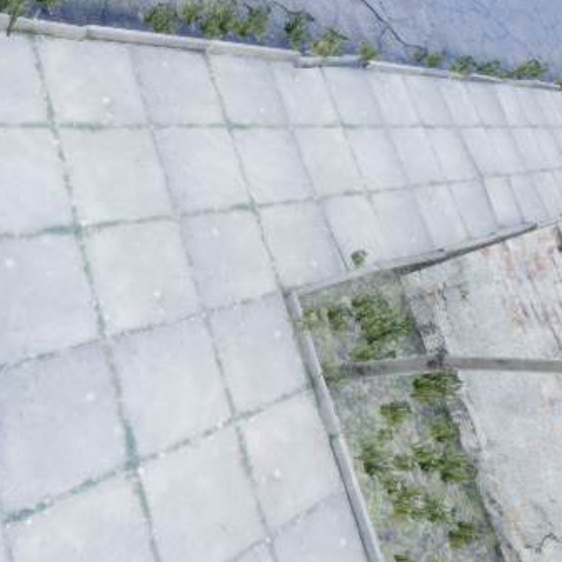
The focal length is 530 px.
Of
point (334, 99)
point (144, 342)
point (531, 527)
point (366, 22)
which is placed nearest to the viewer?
point (144, 342)

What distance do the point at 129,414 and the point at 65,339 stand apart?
801mm

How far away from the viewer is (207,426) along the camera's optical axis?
492cm

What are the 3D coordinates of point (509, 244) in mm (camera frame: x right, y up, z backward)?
(2486, 437, -5935)

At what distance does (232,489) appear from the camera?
4925mm

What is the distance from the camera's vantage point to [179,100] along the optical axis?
18.4 feet

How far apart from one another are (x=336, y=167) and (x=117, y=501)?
14.9 ft

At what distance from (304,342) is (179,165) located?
2.25m

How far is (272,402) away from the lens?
213 inches

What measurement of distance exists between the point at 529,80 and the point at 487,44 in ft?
4.24

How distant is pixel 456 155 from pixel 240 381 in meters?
5.84

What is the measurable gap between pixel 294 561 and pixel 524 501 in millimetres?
2940

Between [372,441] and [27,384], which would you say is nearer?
[27,384]

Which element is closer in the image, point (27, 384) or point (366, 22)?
point (27, 384)

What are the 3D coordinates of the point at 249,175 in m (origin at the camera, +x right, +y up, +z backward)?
(-0.37, 1.22, -5.96)

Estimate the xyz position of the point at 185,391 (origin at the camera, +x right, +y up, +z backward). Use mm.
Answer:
(-846, -933, -4868)

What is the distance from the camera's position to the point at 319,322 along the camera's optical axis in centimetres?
604

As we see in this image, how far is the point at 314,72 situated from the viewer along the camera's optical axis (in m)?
7.21

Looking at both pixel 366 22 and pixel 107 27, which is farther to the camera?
pixel 366 22

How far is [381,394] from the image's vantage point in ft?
20.8

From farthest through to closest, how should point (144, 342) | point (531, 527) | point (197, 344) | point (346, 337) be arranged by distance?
point (531, 527) → point (346, 337) → point (197, 344) → point (144, 342)

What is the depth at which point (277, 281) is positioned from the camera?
19.1 ft

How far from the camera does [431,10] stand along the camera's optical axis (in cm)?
1001
